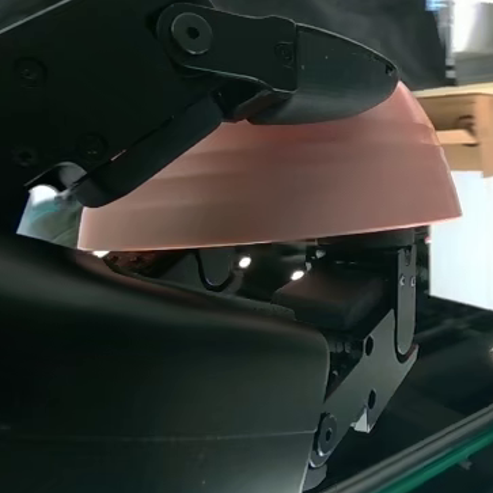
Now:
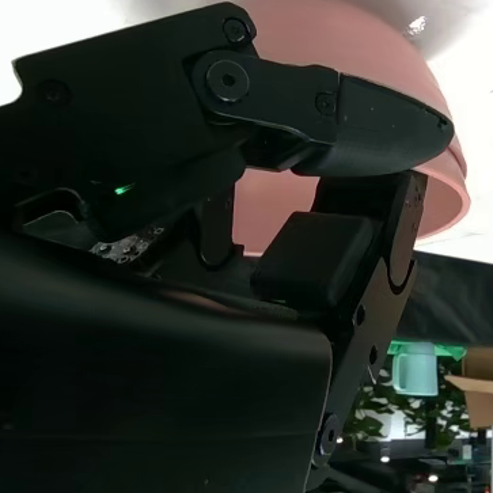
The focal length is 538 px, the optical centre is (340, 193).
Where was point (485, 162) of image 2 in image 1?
out of view
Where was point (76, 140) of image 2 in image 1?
on the gripper
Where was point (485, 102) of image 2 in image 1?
out of view
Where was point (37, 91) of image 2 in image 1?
on the gripper
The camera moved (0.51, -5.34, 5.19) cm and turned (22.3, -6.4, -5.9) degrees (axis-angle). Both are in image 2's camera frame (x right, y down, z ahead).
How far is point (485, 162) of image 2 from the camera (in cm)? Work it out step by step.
Match in image 1: out of view, so can't triangulate
Depth ≈ 33.2 cm
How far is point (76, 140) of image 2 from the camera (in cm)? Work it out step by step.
Match in image 1: it moves with the camera, so can't triangulate
Depth ≈ 7.1 cm
